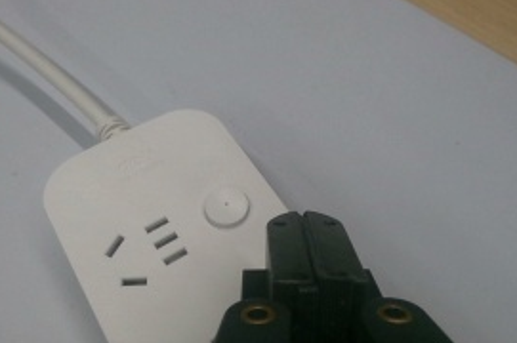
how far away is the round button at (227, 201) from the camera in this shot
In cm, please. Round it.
approx. 13 centimeters
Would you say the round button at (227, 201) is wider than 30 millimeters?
no
